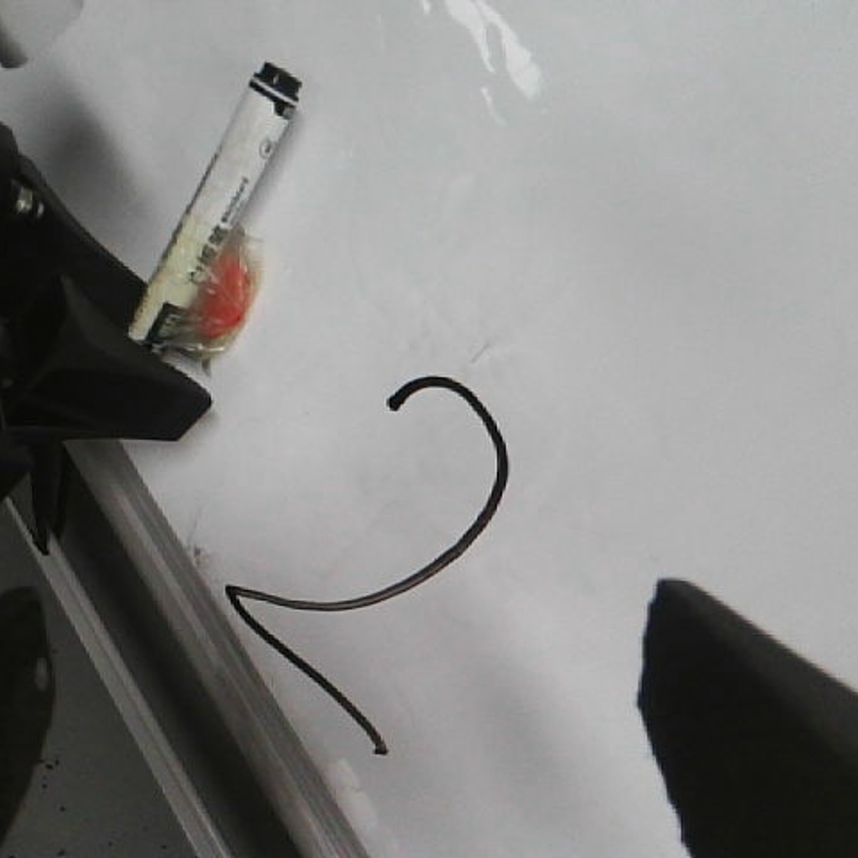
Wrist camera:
To get the tool pointing straight at the marker near (258, 124), which way do I go and by how much, in mm? Roughly is fine.
Answer: 29 left / 58 up
Depth estimate for the marker near (258, 124), please. (Unit: mm) Roughly is fine. Just the number.
Answer: 273
